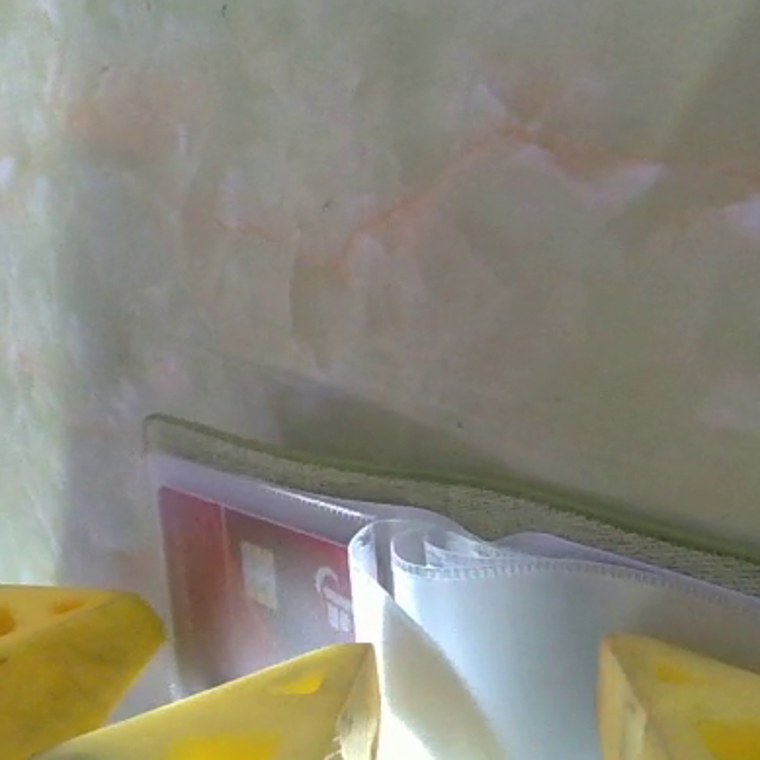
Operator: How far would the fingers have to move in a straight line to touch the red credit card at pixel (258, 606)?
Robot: 6.4 centimetres
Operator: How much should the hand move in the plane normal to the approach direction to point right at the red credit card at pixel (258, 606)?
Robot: 4.2 centimetres to the left and 2.6 centimetres down
